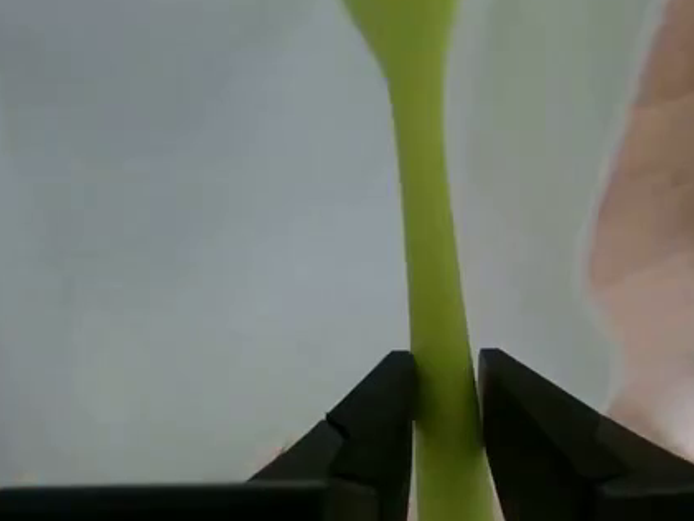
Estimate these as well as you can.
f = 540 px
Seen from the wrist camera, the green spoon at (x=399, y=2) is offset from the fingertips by 8mm to the left.
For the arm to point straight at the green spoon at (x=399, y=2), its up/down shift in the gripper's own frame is 73mm up.
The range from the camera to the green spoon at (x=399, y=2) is 126mm.
